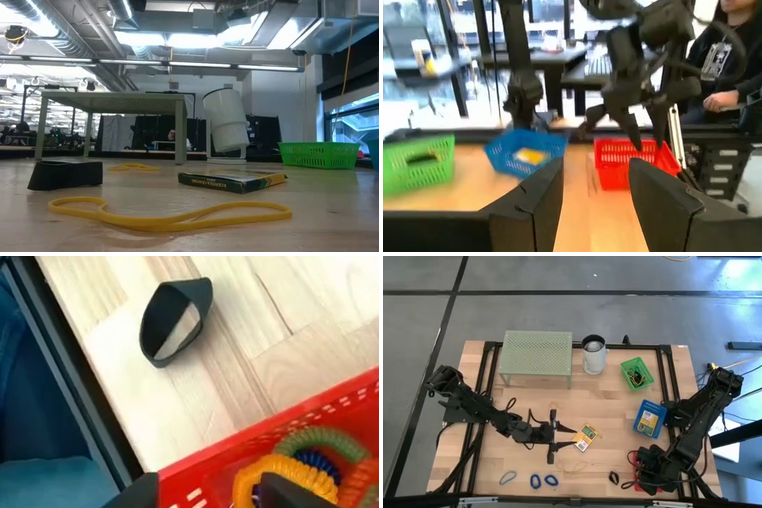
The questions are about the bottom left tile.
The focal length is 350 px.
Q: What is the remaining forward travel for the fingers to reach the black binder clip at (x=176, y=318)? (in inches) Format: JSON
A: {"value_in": 4.7}
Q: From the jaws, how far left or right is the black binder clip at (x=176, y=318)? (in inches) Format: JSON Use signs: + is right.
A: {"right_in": -0.5}
